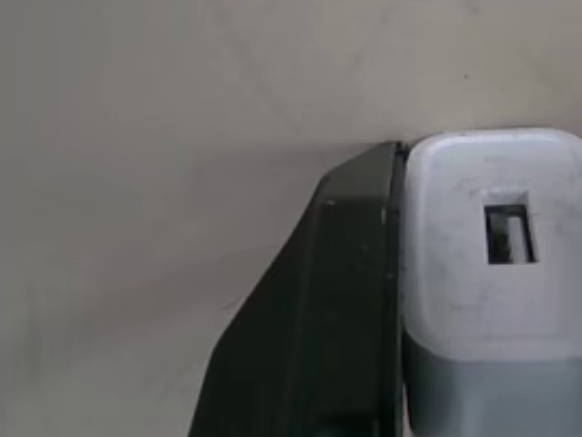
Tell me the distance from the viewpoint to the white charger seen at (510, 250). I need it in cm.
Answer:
8.2
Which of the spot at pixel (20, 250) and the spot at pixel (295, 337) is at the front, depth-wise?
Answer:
spot at pixel (295, 337)
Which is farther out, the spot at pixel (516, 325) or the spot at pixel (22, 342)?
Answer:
spot at pixel (22, 342)
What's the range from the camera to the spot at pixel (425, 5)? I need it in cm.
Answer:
9.0
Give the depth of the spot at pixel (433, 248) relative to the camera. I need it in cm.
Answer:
8.2
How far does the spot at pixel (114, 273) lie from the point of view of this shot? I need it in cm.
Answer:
11.4
